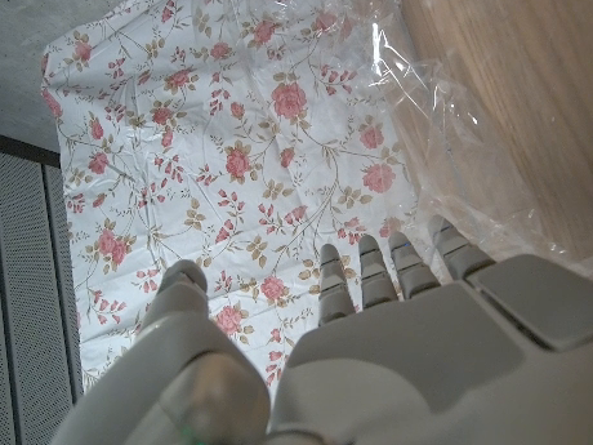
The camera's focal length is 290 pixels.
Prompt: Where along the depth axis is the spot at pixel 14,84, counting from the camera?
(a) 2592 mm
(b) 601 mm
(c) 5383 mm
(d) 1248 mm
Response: d

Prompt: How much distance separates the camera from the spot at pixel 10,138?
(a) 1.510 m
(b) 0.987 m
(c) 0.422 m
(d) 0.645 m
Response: a

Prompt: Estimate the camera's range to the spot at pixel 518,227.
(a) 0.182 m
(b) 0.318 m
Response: a

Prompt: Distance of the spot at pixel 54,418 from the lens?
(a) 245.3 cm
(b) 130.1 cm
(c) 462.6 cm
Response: b

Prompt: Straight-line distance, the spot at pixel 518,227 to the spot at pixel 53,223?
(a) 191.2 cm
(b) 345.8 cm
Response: a

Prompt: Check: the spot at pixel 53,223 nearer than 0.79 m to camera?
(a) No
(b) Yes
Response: a

